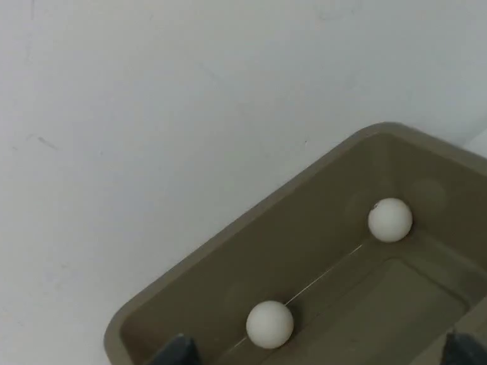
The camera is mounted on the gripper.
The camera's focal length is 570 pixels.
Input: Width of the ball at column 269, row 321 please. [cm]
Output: 4 centimetres
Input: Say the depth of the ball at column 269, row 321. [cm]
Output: 47 centimetres
